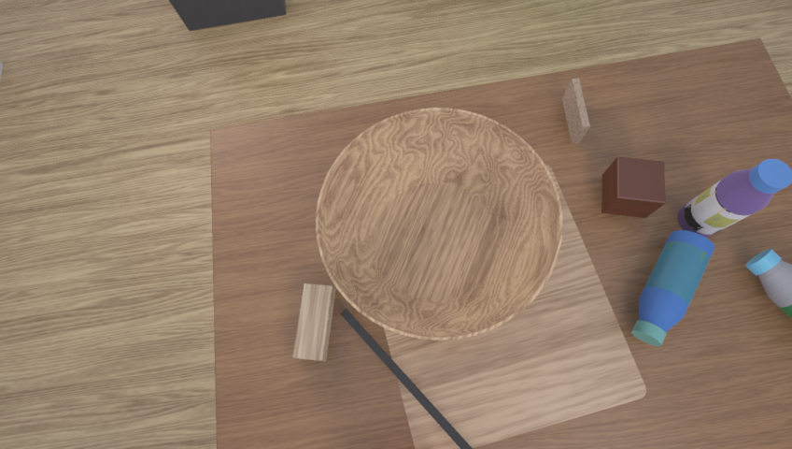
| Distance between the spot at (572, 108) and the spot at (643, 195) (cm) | 14.4 |
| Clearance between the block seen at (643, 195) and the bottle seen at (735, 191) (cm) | 3.7 |
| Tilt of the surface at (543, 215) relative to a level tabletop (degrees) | 67 |
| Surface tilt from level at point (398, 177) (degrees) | 47 |
